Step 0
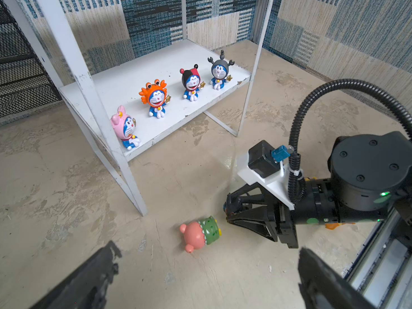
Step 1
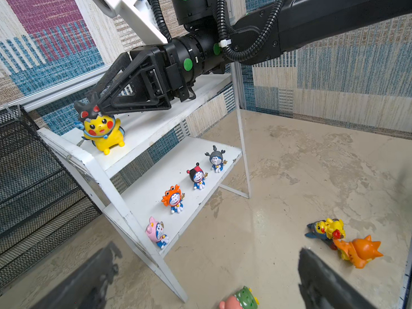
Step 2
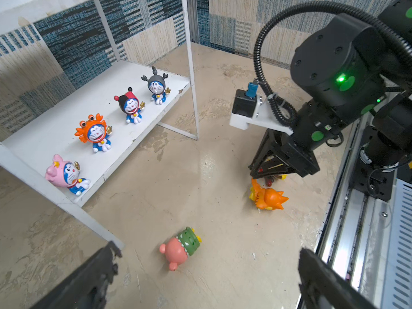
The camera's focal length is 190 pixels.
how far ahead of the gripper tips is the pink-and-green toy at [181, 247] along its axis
15.3 cm from the fingertips.
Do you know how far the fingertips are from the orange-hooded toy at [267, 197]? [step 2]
Looks like 29.0 cm.
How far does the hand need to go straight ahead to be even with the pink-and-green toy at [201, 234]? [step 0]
Close to 15.9 cm.
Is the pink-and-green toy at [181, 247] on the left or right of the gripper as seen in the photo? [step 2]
Left, that's it.
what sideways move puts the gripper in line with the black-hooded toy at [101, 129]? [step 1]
Approximately 12.0 cm to the left.
